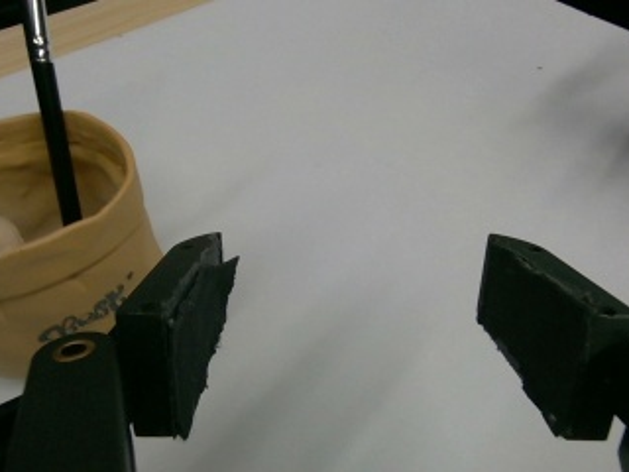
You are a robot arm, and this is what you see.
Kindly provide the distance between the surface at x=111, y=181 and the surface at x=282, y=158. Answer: Roughly 12.0cm
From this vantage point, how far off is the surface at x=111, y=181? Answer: Roughly 18.0cm
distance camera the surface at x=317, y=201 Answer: Roughly 25.9cm
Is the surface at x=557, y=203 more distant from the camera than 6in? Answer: Yes
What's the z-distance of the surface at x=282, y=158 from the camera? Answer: Roughly 27.8cm
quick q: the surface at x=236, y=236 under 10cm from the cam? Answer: No
